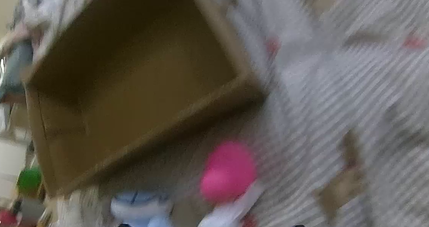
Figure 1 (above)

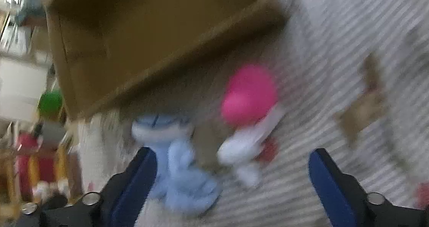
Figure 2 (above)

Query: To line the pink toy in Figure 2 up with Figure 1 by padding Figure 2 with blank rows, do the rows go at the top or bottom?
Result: Top.
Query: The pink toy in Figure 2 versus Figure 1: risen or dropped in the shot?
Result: Risen.
